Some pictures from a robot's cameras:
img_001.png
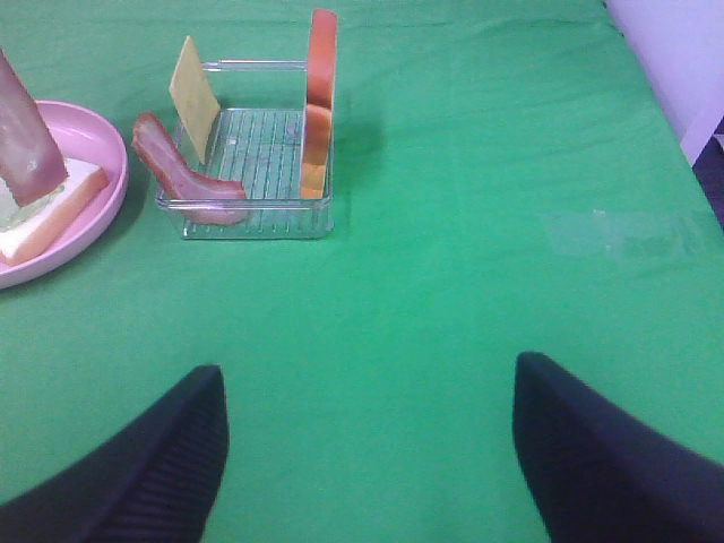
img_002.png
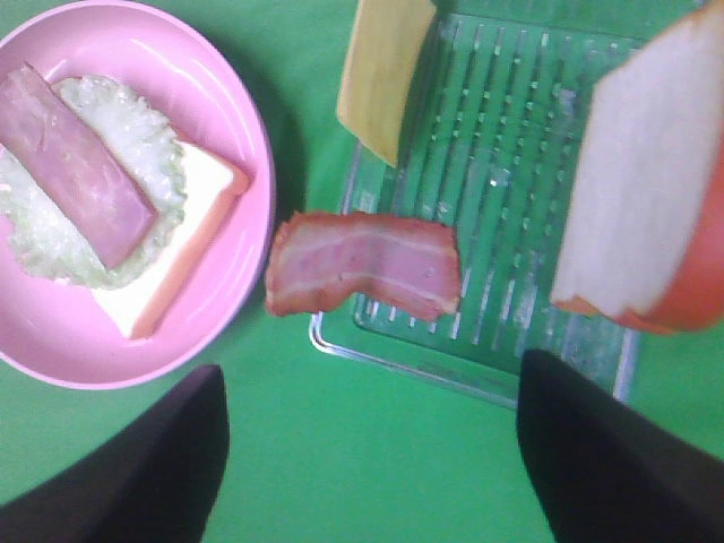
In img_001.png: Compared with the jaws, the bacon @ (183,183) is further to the left in the image.
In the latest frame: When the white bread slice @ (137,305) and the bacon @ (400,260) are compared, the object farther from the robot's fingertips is the white bread slice.
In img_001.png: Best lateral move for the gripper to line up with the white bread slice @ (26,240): left.
